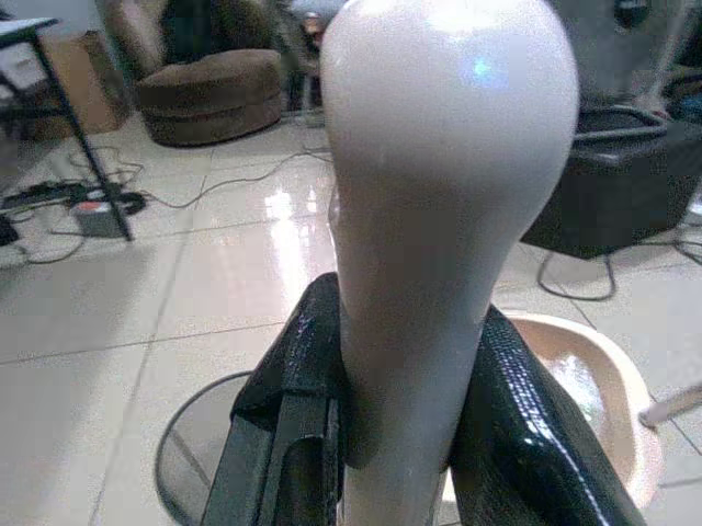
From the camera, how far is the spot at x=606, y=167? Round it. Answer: The depth is 105 cm.
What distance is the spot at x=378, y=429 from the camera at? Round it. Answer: 7 cm from the camera.
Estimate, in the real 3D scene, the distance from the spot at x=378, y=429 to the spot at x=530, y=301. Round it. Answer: They're about 111 cm apart.
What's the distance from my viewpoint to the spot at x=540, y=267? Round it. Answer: About 119 cm from the camera.
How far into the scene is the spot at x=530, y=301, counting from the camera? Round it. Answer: The camera is 109 cm from the spot at x=530, y=301.
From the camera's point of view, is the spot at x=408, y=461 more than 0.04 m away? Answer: yes
